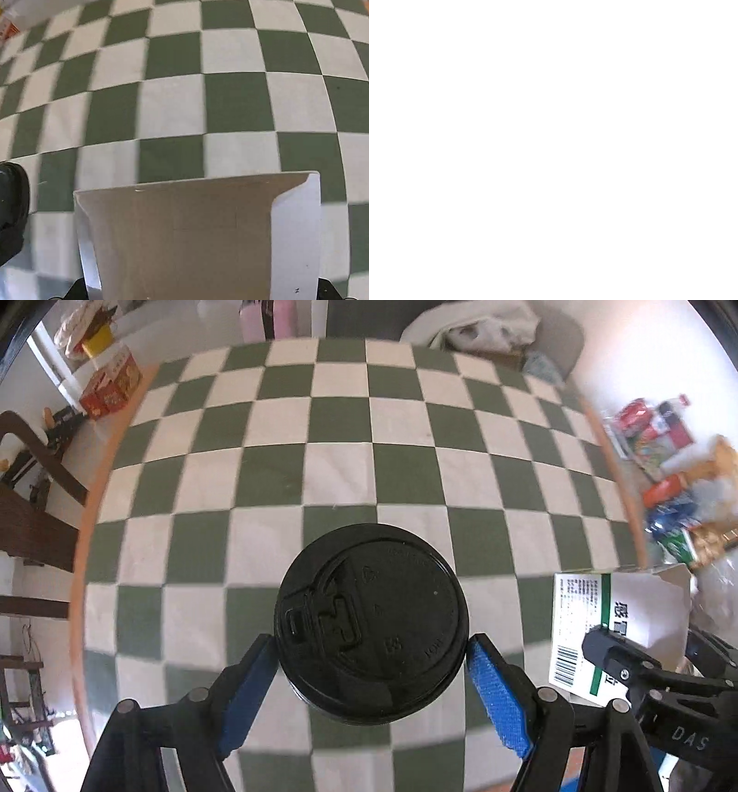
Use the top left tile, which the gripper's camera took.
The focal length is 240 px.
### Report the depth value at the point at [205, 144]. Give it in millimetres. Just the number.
252

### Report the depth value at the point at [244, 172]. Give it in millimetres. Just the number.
236

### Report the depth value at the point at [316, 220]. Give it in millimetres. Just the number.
70

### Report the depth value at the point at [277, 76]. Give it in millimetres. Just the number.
267

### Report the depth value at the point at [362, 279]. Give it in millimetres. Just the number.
176

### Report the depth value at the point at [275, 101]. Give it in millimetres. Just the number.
257

